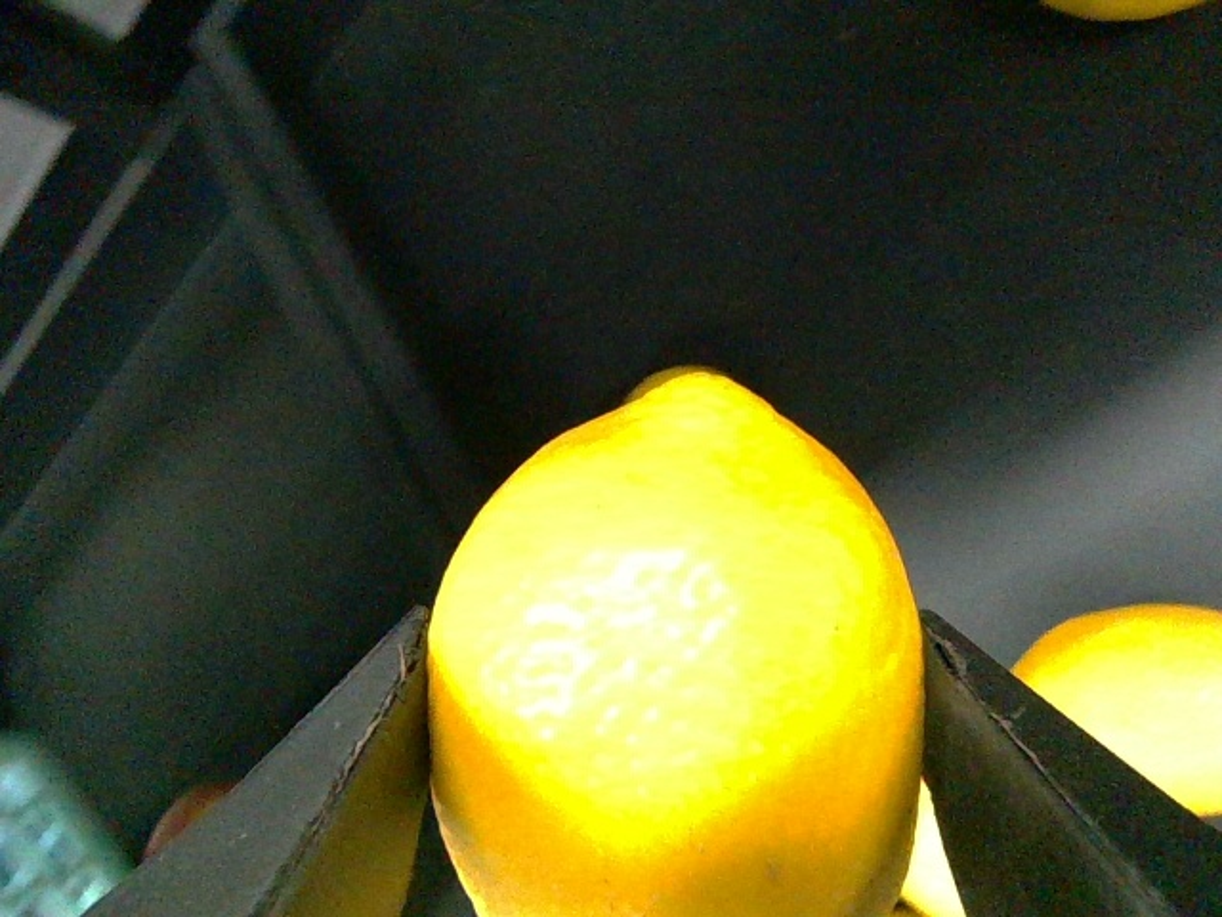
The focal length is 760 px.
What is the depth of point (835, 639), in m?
0.078
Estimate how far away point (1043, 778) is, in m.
0.071
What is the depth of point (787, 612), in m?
0.078
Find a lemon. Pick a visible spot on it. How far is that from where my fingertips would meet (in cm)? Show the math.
Where the fingertips would meet: at (671, 638), depth ≈ 10.0 cm
Lemon: at (680, 650), depth ≈ 7.6 cm
Ahead = object depth - fingertip depth = 7.6 - 10.0 = -2.4 cm
Right of the fingertips ≈ -0.1 cm
Down from the fingertips ≈ -0.4 cm
Straight-line distance = √(ahead² + right² + down²) = √((-2.4)² + (-0.1)² + (-0.4)²) = 2.4 cm
